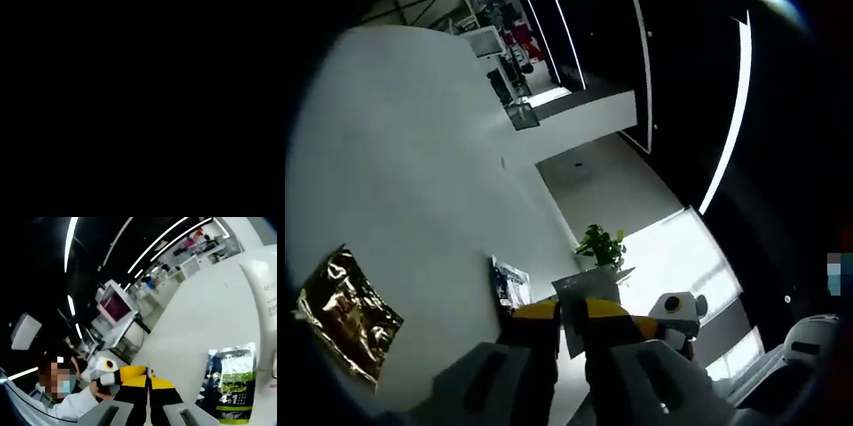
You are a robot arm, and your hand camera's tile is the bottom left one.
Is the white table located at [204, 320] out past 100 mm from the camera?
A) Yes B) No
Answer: A)
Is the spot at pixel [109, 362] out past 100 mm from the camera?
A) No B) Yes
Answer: B)
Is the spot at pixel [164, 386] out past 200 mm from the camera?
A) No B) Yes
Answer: A)
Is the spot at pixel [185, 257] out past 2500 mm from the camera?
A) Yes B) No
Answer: A)
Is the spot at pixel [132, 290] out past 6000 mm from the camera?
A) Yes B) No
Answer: B)
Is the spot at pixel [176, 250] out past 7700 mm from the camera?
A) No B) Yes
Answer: A)
